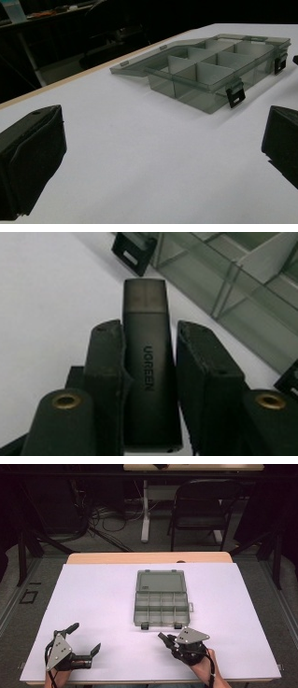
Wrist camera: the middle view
[INFO] the dark grey UGREEN stick near x=147, y=361 depth from viewpoint: 9.0 cm
[INFO] depth reading for point x=62, y=319: 17.6 cm
[INFO] point x=203, y=339 camera range: 8.8 cm
[INFO] distance the dark grey UGREEN stick near x=147, y=361 to point x=144, y=438: 2.0 cm
[INFO] point x=33, y=378 observed depth: 15.4 cm
